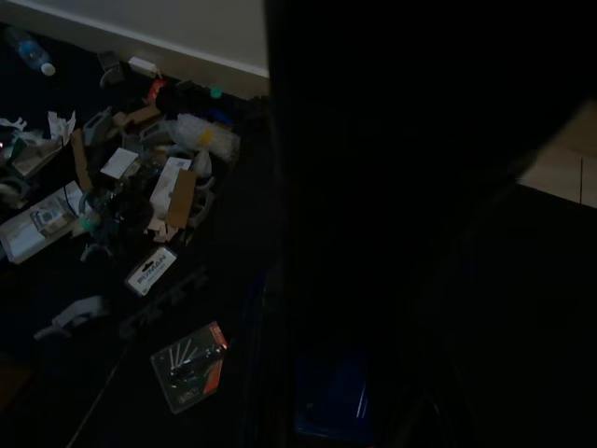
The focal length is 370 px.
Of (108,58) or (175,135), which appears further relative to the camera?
(108,58)

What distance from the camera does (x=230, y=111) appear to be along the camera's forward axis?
972 millimetres

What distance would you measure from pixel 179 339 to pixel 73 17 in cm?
91.2

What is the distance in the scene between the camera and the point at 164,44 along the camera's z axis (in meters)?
0.967

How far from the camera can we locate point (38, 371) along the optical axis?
2.211 ft

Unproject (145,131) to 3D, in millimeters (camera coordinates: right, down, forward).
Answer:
(-367, -217, 897)

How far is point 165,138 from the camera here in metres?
0.886

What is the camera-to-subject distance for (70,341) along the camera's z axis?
0.698m

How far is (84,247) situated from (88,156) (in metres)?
0.209

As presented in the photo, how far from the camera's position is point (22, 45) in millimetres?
1012

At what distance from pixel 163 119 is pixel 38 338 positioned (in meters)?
0.506

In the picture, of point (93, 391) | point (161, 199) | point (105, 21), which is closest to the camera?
point (93, 391)

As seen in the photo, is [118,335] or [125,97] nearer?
[118,335]

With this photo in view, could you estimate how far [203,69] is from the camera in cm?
98.1

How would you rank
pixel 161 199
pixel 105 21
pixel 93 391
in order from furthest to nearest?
pixel 105 21 > pixel 161 199 > pixel 93 391

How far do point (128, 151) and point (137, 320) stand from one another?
0.348m

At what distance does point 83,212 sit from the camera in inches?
31.54

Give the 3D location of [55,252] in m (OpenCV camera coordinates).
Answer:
(-0.510, 0.063, 0.784)

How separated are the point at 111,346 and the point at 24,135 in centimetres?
54.2

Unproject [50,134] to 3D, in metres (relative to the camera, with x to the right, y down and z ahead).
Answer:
(-0.611, -0.214, 0.923)

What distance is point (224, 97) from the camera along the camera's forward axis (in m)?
1.001

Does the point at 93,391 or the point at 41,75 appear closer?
the point at 93,391

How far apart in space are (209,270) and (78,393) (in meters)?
0.310
